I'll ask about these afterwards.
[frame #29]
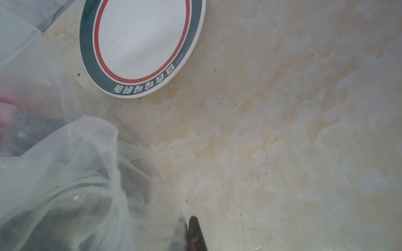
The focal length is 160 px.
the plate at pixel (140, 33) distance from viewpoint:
7.7 inches
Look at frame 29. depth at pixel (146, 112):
7.8 inches
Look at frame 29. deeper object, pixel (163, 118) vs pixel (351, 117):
Pixel (163, 118)
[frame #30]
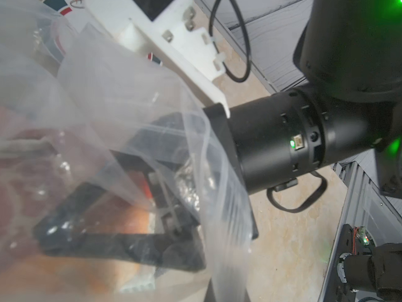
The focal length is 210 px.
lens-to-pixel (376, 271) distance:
13.6 inches
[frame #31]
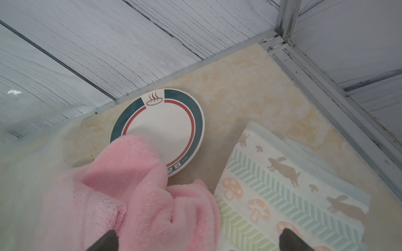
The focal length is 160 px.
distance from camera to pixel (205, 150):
10.6 inches
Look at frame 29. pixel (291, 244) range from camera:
6.1 inches
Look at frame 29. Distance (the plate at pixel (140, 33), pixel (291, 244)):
10.2 inches
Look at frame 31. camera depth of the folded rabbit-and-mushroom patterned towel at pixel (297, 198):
7.5 inches
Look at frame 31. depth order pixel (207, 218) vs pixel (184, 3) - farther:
Pixel (184, 3)
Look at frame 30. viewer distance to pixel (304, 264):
15.5 inches
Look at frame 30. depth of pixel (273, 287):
13.7 inches
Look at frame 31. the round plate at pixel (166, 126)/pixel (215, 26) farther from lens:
Pixel (215, 26)
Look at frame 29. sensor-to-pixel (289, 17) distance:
6.4 inches
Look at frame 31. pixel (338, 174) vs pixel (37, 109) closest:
Pixel (338, 174)
